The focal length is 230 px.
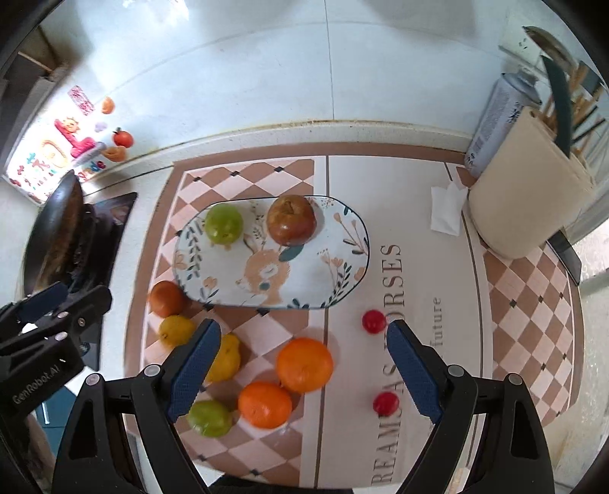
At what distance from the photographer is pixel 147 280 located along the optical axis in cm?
33.9

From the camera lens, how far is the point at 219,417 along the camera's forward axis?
22.1cm

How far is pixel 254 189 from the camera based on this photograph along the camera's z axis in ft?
1.234

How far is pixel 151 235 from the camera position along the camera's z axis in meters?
0.373

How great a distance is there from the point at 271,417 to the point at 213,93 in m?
0.468

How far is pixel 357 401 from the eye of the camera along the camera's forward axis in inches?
9.59

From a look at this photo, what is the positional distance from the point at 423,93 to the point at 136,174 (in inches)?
25.02

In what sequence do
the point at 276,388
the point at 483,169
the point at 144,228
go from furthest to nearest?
the point at 144,228 > the point at 483,169 > the point at 276,388

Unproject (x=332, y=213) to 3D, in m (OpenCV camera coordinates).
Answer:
(0.041, -0.062, 0.321)

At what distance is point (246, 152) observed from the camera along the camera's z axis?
41.2 centimetres

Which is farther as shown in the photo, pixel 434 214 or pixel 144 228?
pixel 144 228

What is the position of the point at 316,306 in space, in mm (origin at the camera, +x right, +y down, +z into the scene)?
(15, 56, 266)

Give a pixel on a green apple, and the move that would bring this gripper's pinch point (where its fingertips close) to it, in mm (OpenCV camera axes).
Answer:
(223, 224), offset (-104, -81, 162)

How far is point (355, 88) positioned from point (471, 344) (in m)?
0.415

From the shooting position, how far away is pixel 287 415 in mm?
221

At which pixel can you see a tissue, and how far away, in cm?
[447, 209], 30.4 cm

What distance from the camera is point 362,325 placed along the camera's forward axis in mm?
278

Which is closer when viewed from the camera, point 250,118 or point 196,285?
point 196,285

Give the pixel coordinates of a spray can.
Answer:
(499, 122)

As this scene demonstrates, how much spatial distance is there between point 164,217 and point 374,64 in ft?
1.453

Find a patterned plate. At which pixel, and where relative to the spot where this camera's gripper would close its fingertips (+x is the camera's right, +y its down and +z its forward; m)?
[335,266], offset (0.040, -0.026, 0.172)

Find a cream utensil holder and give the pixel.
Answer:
(529,198)

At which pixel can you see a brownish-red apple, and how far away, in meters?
(291, 220), 0.274 meters
